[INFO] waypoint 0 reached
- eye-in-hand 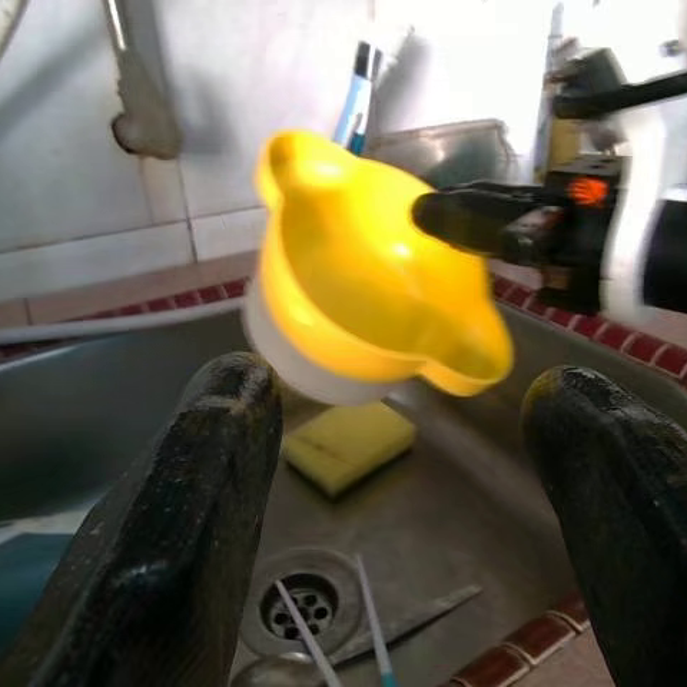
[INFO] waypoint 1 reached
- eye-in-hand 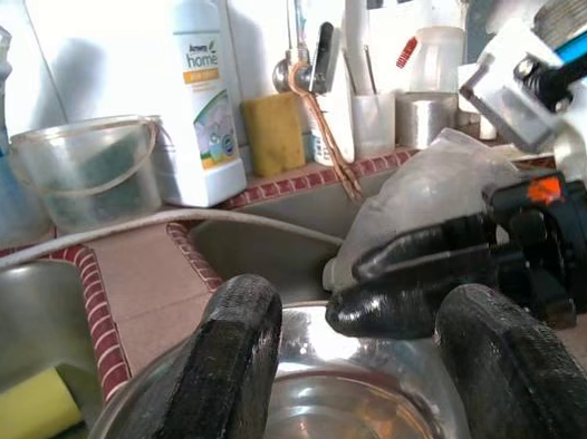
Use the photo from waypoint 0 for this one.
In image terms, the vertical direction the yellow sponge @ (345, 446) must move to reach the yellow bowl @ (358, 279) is up.
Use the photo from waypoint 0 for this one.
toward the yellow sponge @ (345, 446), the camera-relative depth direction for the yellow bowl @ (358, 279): farther
